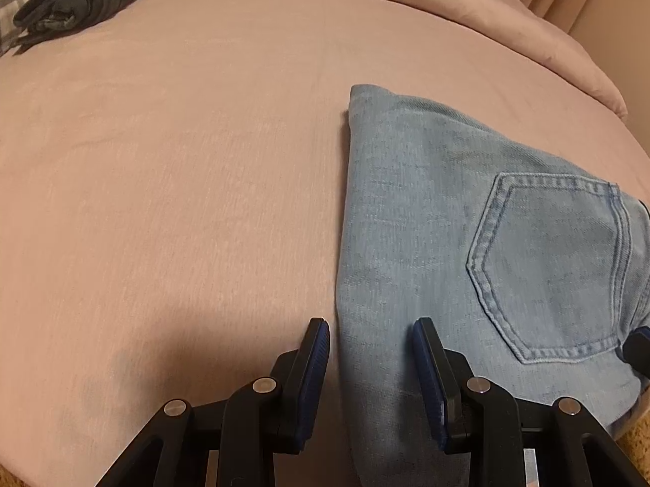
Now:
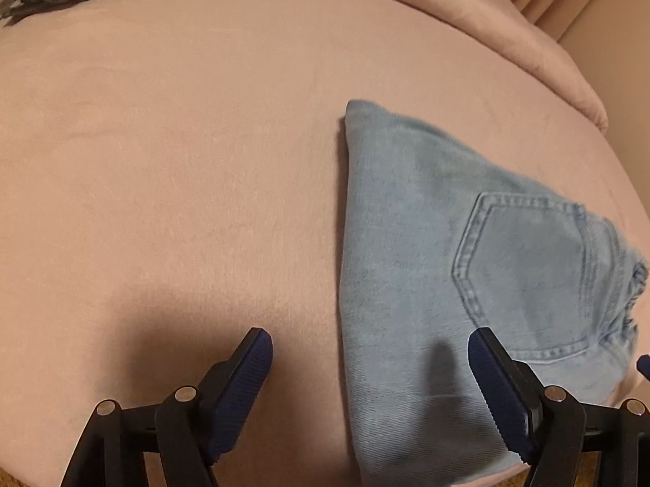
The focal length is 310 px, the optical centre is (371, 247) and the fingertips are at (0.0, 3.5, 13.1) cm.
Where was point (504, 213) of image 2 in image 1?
[526, 195]
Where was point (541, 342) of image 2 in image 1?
[568, 339]
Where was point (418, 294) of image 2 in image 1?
[425, 291]
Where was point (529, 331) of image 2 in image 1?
[555, 327]
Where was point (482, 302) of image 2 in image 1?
[500, 296]
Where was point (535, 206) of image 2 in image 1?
[562, 187]
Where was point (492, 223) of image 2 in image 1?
[512, 207]
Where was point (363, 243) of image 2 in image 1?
[364, 238]
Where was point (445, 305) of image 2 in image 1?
[456, 302]
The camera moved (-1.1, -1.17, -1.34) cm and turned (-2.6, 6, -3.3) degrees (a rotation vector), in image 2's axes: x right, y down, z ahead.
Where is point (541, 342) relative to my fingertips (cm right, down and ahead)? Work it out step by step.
Match in image 1: (568, 339)
Lens distortion: too large to triangulate
Depth ≈ 15.5 cm
Right of the camera ≈ 9.9 cm
Down from the camera ≈ 5.5 cm
From the fingertips = (right, down, depth) − fingertips = (9.9, 5.5, 15.5) − (0.0, 3.5, 13.1) = (9.9, 2.0, 2.4) cm
Between the fingers? no
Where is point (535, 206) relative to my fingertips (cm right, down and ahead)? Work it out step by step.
Match in image 1: (562, 187)
Lens distortion: too large to triangulate
Depth ≈ 16.9 cm
Right of the camera ≈ 10.0 cm
Down from the camera ≈ -2.5 cm
From the fingertips = (right, down, depth) − fingertips = (10.0, -2.5, 16.9) − (0.0, 3.5, 13.1) = (10.0, -6.0, 3.8) cm
Between the fingers? no
